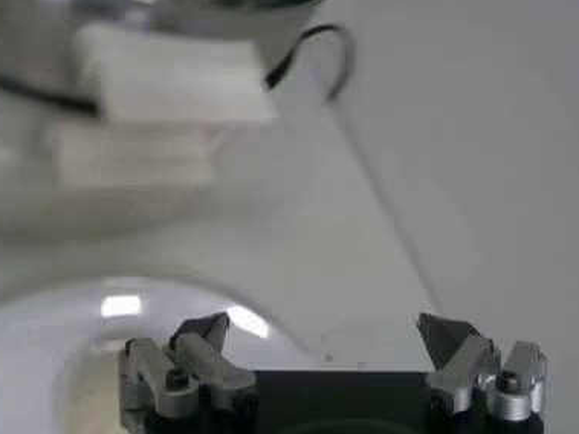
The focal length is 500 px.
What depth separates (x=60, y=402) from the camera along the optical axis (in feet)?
0.973

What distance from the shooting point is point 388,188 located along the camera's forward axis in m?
0.545

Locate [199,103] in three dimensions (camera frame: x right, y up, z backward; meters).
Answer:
(-0.038, 0.048, -0.211)

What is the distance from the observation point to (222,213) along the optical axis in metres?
0.432

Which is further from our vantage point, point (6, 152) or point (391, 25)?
point (391, 25)

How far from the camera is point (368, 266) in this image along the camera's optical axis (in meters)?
0.478

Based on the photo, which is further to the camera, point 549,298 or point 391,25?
point 391,25

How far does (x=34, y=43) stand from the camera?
0.205m

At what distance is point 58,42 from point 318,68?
17.26 inches

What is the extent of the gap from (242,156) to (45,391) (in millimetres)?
260

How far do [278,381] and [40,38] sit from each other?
6.44 inches

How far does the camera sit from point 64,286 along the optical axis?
30.8 centimetres

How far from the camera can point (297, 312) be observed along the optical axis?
415 mm

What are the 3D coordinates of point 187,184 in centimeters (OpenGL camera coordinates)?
(-5.4, 1.8, -26.7)

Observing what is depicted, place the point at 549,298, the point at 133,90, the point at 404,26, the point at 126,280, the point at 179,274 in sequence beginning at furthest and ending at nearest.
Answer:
the point at 404,26 → the point at 549,298 → the point at 179,274 → the point at 126,280 → the point at 133,90

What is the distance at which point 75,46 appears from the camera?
0.207 m

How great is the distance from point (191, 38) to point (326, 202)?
29.8cm

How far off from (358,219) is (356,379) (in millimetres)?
351

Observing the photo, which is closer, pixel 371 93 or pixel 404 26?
pixel 404 26

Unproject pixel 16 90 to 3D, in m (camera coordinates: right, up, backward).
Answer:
(-0.122, 0.056, -0.225)

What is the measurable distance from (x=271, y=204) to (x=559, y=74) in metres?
0.264

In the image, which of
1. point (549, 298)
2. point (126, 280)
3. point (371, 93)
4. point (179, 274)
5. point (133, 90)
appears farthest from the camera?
point (371, 93)

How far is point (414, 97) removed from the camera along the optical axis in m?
0.505
